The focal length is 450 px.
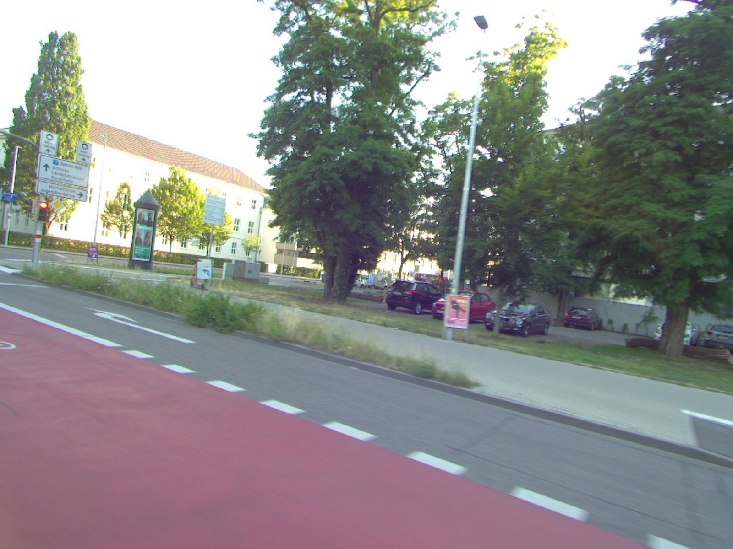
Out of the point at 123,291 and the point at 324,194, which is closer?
the point at 123,291

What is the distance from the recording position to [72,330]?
329 inches

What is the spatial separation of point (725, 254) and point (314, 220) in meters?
16.0

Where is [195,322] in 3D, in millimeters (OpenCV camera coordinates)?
(-4094, 1116, 11090)

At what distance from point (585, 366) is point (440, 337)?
3.89m

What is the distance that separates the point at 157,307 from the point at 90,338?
4.74m

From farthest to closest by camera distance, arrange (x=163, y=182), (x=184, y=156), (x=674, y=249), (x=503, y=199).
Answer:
(x=184, y=156)
(x=163, y=182)
(x=674, y=249)
(x=503, y=199)

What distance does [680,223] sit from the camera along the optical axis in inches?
580

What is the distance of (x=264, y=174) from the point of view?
22875 mm

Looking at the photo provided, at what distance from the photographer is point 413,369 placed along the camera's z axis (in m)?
8.18

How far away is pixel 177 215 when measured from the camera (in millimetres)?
56132

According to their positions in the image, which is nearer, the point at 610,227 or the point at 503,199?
the point at 503,199

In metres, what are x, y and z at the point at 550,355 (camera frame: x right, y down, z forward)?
(4.78, 2.03, 11.44)

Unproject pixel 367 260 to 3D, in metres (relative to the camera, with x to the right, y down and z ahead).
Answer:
(0.08, -0.80, 26.29)

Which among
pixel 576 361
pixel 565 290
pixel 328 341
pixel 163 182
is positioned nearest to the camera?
pixel 328 341

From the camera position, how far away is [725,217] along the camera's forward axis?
14.1 metres

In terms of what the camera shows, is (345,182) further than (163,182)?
No

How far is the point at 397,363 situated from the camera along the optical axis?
27.5ft

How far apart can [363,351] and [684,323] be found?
49.7 feet

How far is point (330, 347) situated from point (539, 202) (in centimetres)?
813

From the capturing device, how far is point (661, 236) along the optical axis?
58.6 feet

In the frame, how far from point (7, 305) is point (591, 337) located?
2380 cm

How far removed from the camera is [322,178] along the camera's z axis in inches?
714
